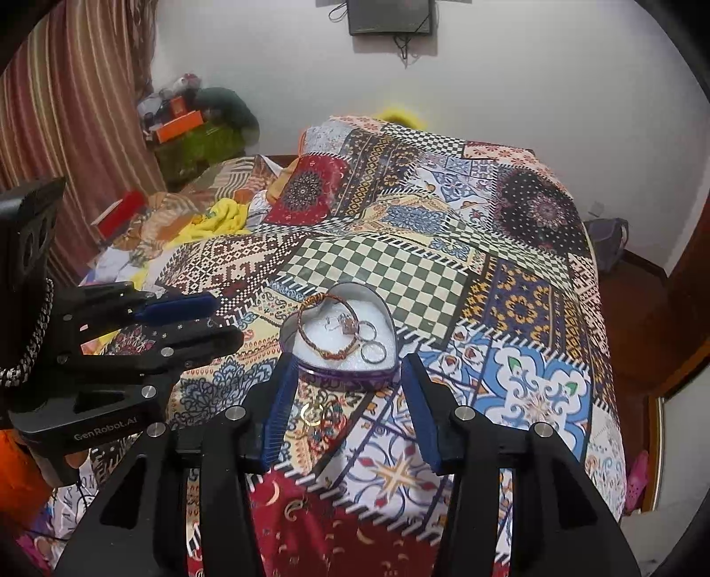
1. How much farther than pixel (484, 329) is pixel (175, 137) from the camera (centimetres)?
89.3 centimetres.
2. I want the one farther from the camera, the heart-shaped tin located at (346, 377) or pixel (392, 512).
The heart-shaped tin located at (346, 377).
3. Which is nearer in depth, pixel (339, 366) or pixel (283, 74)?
Pixel (339, 366).
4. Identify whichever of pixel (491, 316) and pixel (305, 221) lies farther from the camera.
Pixel (305, 221).
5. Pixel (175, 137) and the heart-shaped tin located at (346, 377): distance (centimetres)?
166.3 centimetres.
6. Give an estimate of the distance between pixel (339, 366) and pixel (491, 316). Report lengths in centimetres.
17.4 centimetres.
